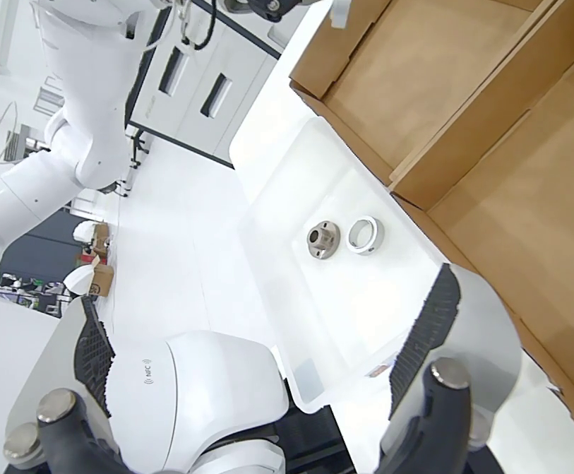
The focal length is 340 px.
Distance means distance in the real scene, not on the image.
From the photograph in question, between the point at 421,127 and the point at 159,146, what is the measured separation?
4155mm

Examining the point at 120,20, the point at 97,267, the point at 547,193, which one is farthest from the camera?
the point at 97,267

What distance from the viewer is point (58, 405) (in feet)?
0.233

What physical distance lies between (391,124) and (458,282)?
41.3 cm

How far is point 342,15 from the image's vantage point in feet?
1.003

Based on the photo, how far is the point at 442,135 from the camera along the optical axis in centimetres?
32.3

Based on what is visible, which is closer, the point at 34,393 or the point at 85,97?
the point at 34,393

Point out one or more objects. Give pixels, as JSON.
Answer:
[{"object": "clear plastic tray", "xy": [273, 199]}]

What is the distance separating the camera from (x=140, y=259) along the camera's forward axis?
12.683 ft

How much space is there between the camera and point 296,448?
1.697 ft

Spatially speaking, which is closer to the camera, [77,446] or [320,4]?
[77,446]

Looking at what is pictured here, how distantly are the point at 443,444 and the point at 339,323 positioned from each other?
1.263 ft

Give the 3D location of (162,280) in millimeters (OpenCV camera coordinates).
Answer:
(-1235, 418, 3198)

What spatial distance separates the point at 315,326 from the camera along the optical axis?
1.491 ft

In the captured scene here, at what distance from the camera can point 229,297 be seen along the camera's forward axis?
7.029ft

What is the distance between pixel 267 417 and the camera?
490 millimetres

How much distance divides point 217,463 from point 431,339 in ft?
1.485

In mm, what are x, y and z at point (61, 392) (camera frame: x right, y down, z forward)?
(-54, 37, 74)
